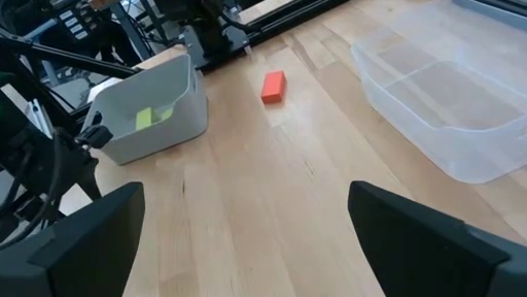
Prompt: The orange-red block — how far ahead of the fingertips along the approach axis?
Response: 41.2 cm.

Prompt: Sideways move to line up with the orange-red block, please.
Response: Should be 7.1 cm to the right.

